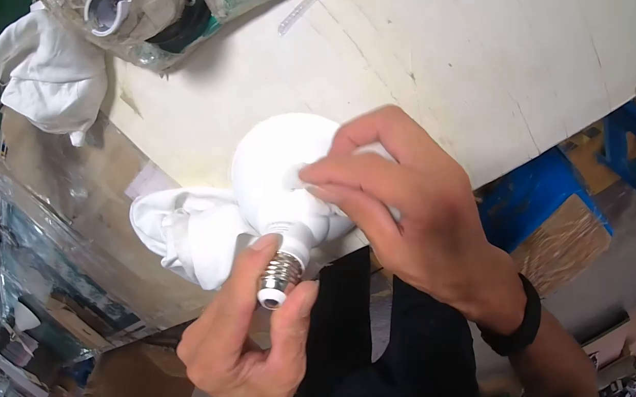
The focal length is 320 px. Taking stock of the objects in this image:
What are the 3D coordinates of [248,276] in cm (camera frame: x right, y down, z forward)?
(-3.7, 4.1, 16.0)

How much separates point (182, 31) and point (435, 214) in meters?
0.190

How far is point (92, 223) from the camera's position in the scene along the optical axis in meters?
0.343

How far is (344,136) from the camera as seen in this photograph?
0.603ft

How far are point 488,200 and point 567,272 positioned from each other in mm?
289

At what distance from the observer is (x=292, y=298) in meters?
0.157

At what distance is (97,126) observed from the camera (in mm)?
255

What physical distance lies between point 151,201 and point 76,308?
46.7 cm

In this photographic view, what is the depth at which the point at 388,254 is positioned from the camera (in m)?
0.181

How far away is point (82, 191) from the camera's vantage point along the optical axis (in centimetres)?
30.8

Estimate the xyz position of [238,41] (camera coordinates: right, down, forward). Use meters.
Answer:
(-0.056, -0.114, 0.202)

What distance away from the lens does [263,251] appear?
0.543 ft

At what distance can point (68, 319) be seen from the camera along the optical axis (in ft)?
1.715

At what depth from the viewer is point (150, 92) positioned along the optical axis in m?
0.230

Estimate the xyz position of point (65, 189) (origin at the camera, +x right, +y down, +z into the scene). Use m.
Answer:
(-0.329, -0.018, 0.314)
